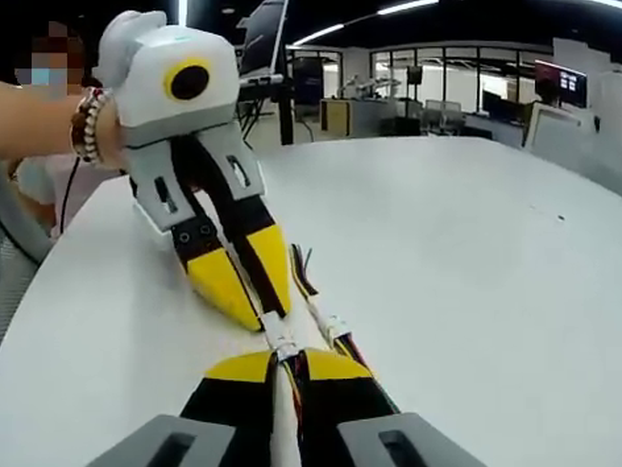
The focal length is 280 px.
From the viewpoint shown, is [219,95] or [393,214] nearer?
[219,95]

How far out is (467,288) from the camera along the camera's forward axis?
169mm

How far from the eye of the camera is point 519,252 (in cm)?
20.3

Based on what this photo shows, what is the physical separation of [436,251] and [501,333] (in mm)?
93

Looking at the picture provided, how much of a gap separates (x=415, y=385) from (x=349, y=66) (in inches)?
263.34

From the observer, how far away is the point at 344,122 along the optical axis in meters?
4.80

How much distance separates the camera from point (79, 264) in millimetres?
188

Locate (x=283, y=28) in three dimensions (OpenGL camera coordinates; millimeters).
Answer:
(-45, 431, -468)

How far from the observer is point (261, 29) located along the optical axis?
556 millimetres

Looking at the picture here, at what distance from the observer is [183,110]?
0.12m

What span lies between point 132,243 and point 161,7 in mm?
4915

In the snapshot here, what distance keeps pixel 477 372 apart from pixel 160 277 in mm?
211

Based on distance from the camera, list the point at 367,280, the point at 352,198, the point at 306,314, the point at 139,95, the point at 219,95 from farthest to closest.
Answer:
the point at 352,198 → the point at 367,280 → the point at 306,314 → the point at 219,95 → the point at 139,95

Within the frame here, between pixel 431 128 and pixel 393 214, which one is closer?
pixel 393 214

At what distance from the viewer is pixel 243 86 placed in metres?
0.48

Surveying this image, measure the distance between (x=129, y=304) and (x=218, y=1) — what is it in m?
5.08

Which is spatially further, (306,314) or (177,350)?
(306,314)

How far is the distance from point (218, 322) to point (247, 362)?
0.182ft

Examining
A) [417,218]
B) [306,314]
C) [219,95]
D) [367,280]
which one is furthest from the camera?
[417,218]

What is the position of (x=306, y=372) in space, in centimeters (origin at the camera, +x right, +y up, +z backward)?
(-0.1, -5.2, -9.4)

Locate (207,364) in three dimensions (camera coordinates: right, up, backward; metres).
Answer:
(-0.050, -0.066, -0.120)

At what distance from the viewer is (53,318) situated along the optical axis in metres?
0.13

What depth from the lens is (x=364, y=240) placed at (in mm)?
227
